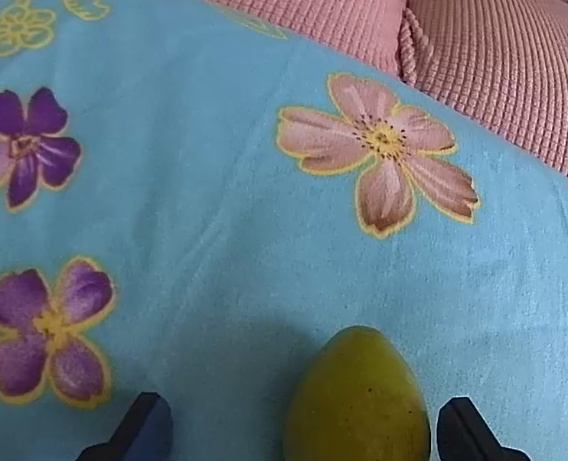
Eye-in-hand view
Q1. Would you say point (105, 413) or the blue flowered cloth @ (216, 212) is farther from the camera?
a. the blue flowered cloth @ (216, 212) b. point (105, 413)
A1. a

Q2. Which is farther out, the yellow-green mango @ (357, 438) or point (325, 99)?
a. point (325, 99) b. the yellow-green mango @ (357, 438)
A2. a

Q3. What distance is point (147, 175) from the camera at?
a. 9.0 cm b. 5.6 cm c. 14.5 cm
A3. c

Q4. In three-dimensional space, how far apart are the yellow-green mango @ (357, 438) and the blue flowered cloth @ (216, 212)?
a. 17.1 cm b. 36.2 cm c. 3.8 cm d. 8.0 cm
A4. d

